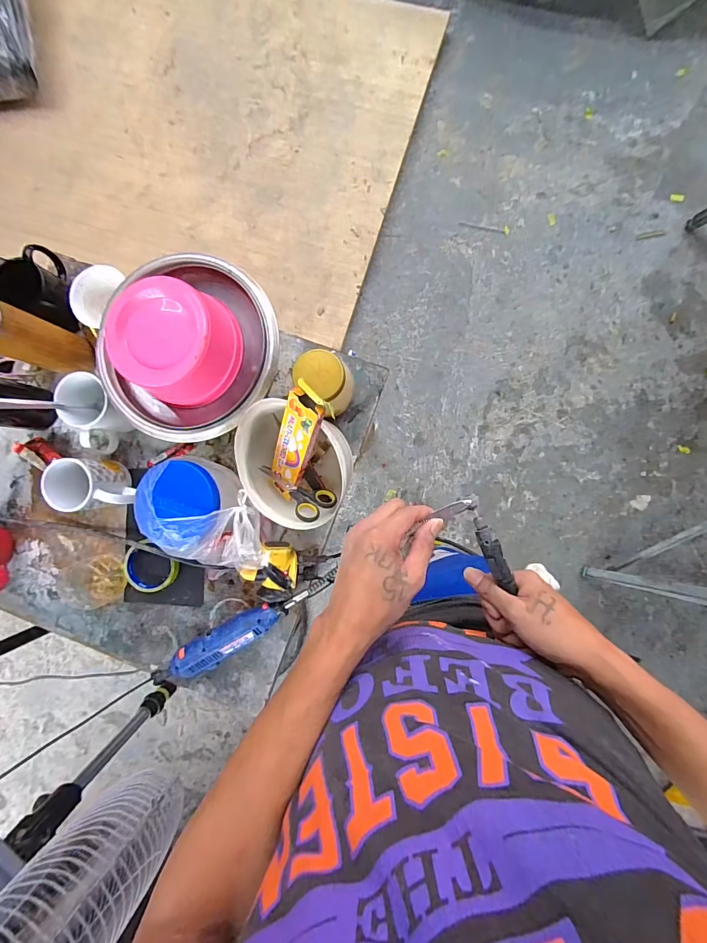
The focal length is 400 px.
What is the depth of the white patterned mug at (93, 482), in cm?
63.9
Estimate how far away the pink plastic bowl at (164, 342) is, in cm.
52.6
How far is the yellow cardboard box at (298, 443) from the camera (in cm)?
54.9
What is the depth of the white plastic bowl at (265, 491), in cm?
59.1
